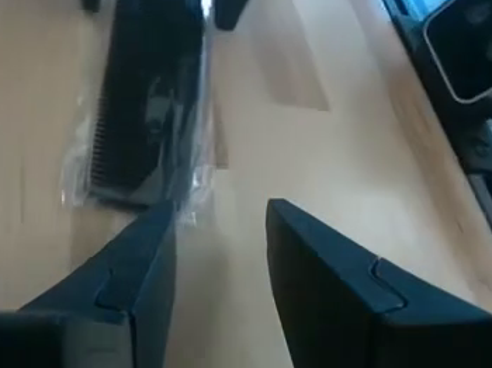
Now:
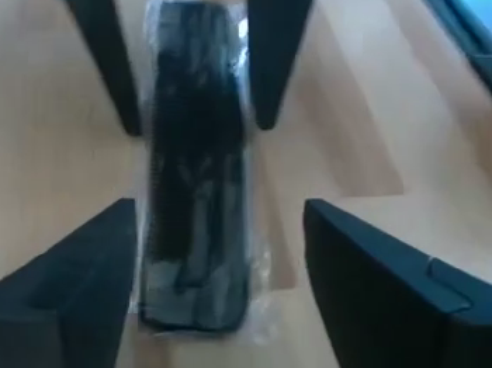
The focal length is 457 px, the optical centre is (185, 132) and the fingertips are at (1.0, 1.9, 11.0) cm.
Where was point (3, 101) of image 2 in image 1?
out of view
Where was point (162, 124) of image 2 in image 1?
[122, 17]
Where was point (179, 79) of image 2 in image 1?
out of view
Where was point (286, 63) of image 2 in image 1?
out of view
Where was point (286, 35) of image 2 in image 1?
out of view
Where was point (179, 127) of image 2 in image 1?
[139, 23]
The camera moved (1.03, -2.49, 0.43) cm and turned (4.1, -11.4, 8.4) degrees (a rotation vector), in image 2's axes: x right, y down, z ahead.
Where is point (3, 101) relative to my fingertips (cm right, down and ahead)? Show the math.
Match in image 1: out of view, so can't triangulate
Depth by eye: about 14.5 cm
Right of the camera = (x - centre x) * depth / focal length = (3 - 185) * 14.5 / 457 = -5.8 cm
Down from the camera = (y - centre y) * depth / focal length = (101 - 132) * 14.5 / 457 = -1.0 cm
From the fingertips = (right, down, depth) - fingertips = (-5.8, -1.0, 14.5) - (1.0, 1.9, 11.0) = (-6.8, -2.9, 3.5) cm
Between the fingers? no
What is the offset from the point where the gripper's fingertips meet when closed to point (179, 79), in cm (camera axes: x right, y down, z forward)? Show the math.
Match in image 1: out of view, so can't triangulate
Depth by eye: about 14.1 cm
Right of the camera = (x - centre x) * depth / focal length = (179 - 185) * 14.1 / 457 = -0.2 cm
Down from the camera = (y - centre y) * depth / focal length = (79 - 132) * 14.1 / 457 = -1.6 cm
From the fingertips = (right, down, depth) - fingertips = (-0.2, -1.6, 14.1) - (1.0, 1.9, 11.0) = (-1.2, -3.5, 3.1) cm
Between the fingers? no
